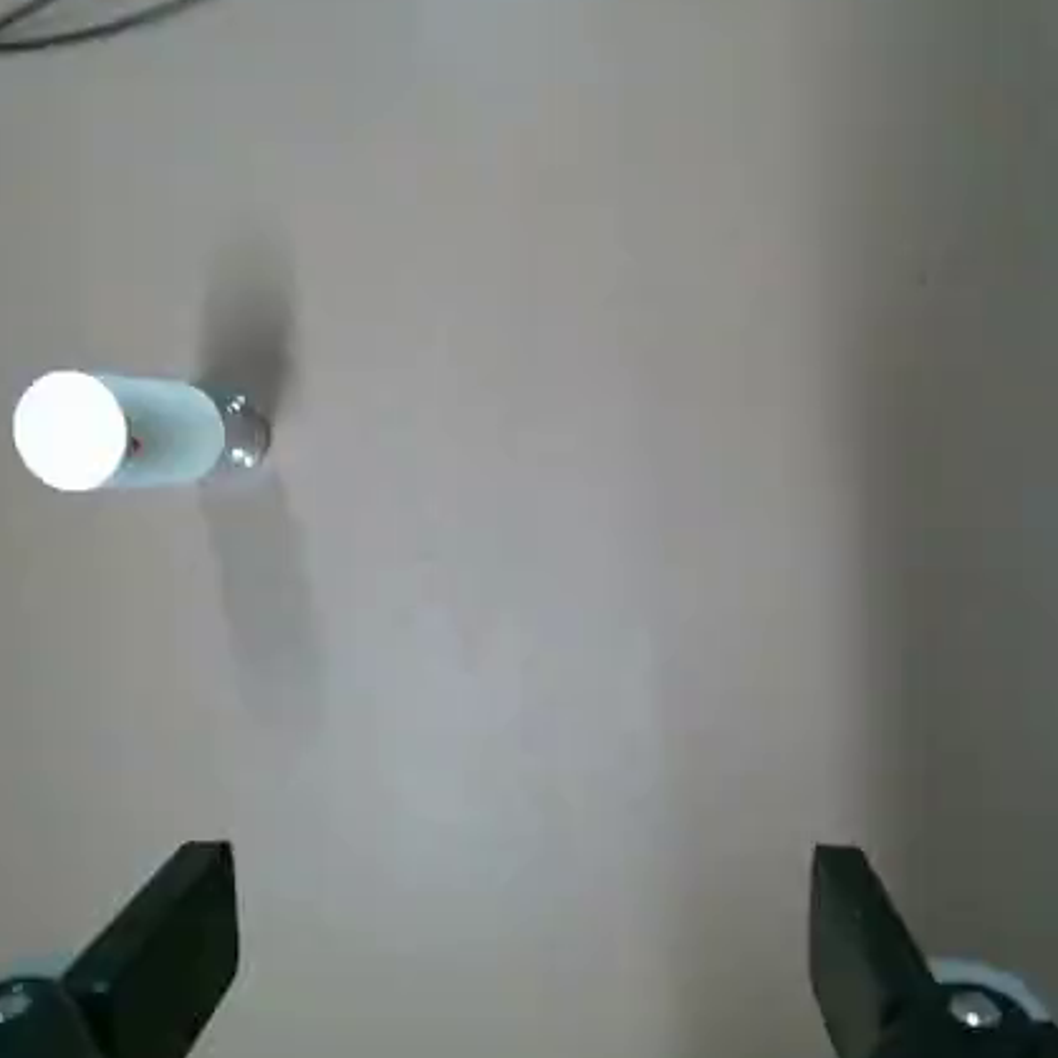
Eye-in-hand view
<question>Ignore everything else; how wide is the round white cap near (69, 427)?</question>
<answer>Something like 5.7cm.</answer>
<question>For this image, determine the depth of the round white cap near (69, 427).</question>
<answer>48.2cm from the camera.</answer>
